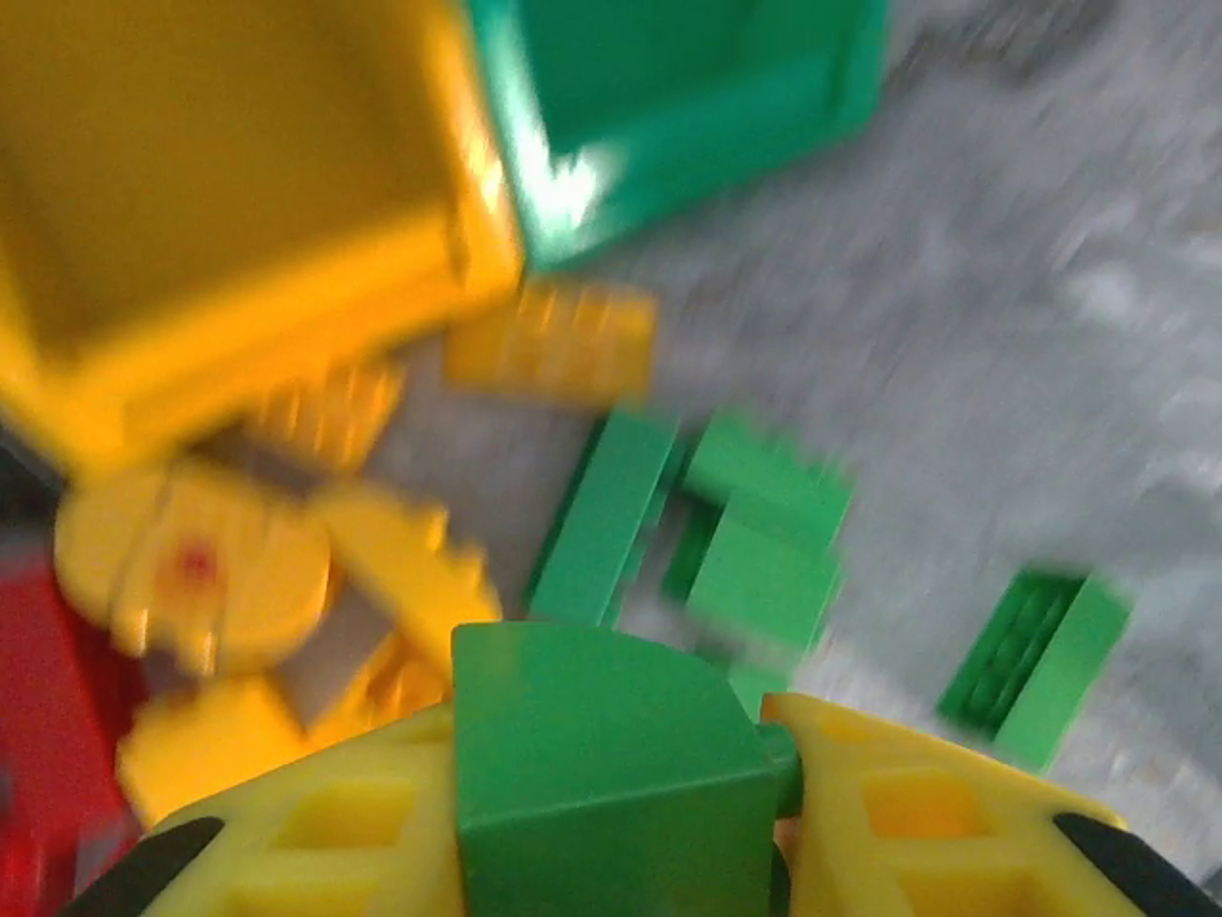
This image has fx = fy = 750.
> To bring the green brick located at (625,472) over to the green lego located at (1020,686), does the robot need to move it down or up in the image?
down
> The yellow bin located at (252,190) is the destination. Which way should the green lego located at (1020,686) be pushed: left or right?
left
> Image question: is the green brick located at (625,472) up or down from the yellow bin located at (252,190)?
down
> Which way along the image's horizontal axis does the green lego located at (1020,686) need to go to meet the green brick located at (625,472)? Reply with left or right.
left
